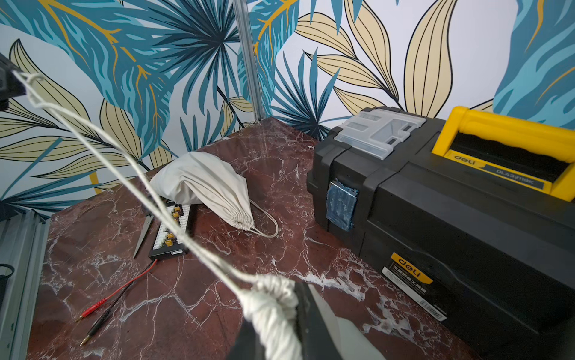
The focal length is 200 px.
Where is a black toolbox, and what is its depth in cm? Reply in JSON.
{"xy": [470, 239], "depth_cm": 19.4}
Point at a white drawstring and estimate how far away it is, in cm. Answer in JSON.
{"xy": [270, 303], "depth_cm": 7.6}
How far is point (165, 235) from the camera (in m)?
0.416
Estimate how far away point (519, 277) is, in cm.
17.7
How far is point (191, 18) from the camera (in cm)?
58.4
